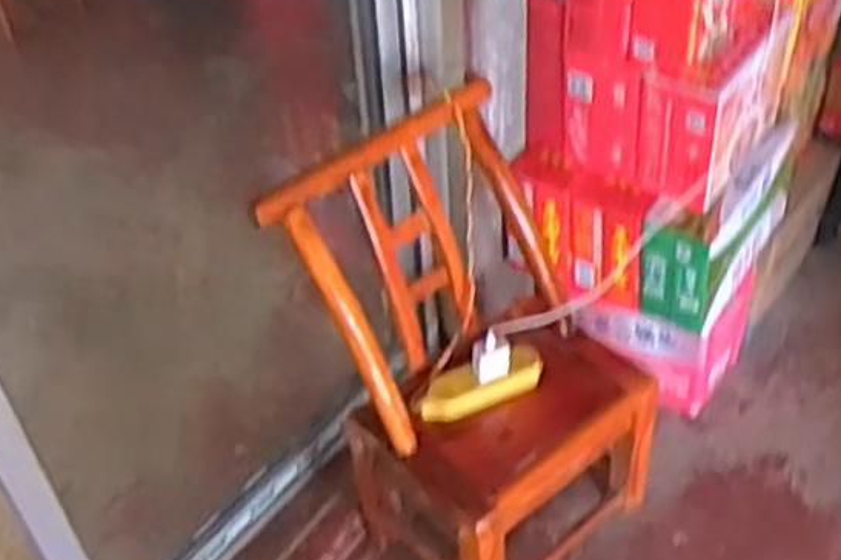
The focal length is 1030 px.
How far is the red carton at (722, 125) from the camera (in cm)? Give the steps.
Edges: (787, 20), (641, 190)
Real size ≈ 33.3 cm
Apparent size = sqrt((787 - 641)^2 + (190 - 20)^2) = 224 px
Depth = focal length * real size / apparent size = 1030 * 33.3 / 224 = 153.1 cm
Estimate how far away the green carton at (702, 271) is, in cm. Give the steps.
Edges: (779, 175), (671, 325)
Real size ≈ 29.7 cm
Apparent size = sqrt((779 - 671)^2 + (325 - 175)^2) = 185 px
Depth = focal length * real size / apparent size = 1030 * 29.7 / 185 = 165.4 cm
